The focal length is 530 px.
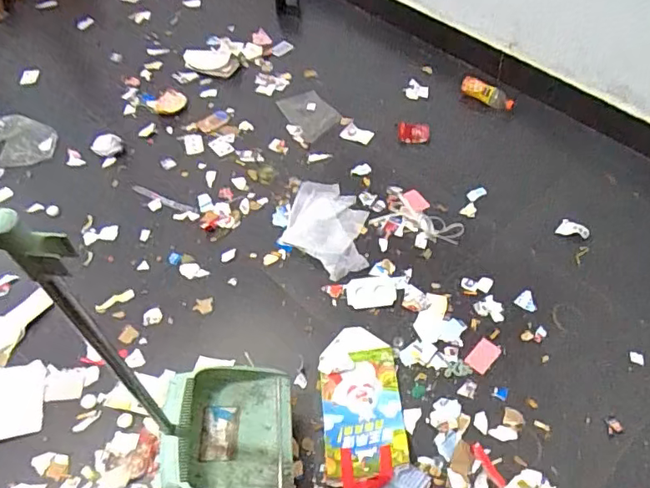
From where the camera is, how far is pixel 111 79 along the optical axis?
233.3 centimetres

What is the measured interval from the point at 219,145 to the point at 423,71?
80.4 cm

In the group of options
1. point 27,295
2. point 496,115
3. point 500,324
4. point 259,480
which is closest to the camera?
point 259,480

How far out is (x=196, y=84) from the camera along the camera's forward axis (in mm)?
2171

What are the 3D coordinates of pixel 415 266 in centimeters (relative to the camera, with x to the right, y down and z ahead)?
(26.0, 6.3, 147.5)

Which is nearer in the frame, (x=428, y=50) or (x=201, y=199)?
(x=201, y=199)

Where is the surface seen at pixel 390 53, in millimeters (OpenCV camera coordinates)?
(267, -747, 2138)

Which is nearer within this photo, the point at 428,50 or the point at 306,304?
the point at 306,304

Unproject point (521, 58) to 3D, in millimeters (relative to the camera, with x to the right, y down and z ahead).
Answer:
(694, -645, 1838)

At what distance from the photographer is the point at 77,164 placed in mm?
1936

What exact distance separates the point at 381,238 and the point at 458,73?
82.0 centimetres

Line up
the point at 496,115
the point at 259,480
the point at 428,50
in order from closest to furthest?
the point at 259,480, the point at 496,115, the point at 428,50

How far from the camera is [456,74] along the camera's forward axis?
1966mm

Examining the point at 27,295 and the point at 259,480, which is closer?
the point at 259,480

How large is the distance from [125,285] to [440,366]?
2.969 feet

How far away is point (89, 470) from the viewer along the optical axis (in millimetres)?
1220

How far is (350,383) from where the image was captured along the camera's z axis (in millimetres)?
1281

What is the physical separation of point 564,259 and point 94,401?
50.36 inches

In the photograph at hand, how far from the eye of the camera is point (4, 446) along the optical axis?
4.166 ft

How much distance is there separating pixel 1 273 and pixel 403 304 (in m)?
1.127

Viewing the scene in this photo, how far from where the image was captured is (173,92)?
215.4cm

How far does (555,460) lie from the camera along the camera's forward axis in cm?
110.7

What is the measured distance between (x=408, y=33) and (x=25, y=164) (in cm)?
147.1
